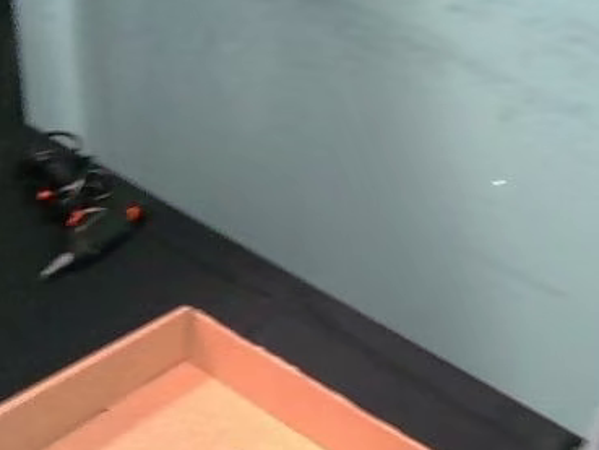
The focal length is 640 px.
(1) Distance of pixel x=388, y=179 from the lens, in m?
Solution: 0.773 metres
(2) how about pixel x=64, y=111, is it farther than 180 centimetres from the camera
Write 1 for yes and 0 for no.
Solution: 0
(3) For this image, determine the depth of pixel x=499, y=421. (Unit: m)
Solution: 0.410 metres
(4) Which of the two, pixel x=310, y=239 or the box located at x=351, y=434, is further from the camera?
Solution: Pixel x=310, y=239
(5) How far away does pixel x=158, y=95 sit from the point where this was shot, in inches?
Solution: 39.2 inches
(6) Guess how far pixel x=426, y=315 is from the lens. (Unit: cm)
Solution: 79.4 centimetres
